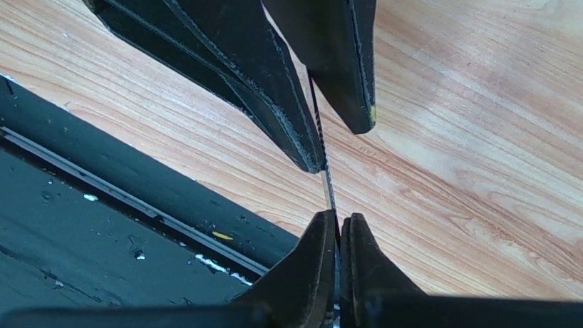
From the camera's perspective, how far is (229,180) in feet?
0.847

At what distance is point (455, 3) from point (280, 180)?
0.126 meters

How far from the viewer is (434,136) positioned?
8.99 inches

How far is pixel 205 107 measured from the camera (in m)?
0.249

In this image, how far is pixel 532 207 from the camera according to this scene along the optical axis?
0.228m

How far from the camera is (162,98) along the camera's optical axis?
25.2cm

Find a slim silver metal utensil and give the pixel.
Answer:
(331,189)

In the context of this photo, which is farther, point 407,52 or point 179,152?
point 179,152

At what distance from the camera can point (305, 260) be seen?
0.100m

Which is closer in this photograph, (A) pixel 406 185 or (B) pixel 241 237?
(A) pixel 406 185

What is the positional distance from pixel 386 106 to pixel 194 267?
5.74 inches

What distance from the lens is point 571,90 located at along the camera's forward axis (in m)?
0.208

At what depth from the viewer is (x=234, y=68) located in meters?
0.102

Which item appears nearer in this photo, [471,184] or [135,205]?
[471,184]

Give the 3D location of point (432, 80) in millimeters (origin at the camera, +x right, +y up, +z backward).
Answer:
(70, 41, -221)

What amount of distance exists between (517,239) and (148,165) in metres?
0.210

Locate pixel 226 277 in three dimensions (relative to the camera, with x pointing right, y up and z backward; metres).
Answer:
(-0.037, -0.067, -0.274)

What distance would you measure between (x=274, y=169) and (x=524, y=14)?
14.5 centimetres
